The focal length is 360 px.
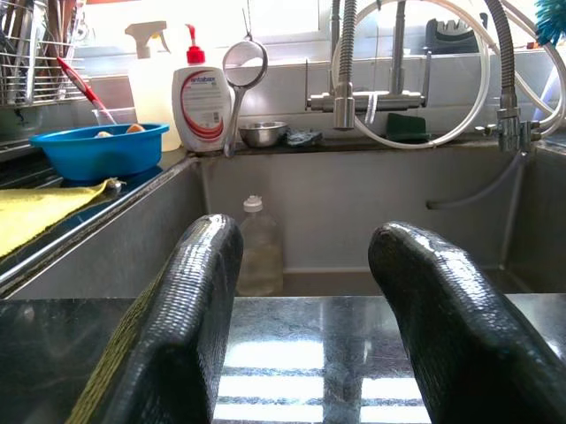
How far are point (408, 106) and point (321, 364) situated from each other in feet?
1.627

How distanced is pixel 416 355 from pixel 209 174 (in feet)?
1.763

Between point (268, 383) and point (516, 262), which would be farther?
point (516, 262)

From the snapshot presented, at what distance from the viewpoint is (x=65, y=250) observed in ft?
0.883

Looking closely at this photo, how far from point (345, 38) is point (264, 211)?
27.2 cm

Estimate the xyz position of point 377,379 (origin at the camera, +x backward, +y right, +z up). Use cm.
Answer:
(-12.9, 3.2, -6.2)

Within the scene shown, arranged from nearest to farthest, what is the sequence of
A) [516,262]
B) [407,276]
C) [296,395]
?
[407,276]
[296,395]
[516,262]

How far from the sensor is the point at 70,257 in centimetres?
26.8

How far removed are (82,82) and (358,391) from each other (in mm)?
596

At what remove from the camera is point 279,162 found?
0.571 m

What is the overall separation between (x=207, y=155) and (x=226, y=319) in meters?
0.518

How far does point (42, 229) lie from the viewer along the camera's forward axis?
0.285 metres

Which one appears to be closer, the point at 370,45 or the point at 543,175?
the point at 543,175

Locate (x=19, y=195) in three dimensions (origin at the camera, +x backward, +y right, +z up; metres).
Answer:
(-0.385, -0.294, 0.016)

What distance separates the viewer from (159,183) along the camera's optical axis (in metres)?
0.435

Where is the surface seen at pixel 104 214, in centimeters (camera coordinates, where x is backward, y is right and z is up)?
(-32.7, -16.9, -0.4)

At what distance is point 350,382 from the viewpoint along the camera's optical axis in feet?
0.421

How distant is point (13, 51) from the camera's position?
0.455m

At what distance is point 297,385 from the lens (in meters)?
0.129

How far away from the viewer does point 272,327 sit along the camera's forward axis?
15.7cm

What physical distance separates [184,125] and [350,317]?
0.481 metres

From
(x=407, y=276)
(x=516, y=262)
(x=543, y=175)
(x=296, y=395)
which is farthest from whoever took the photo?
(x=516, y=262)
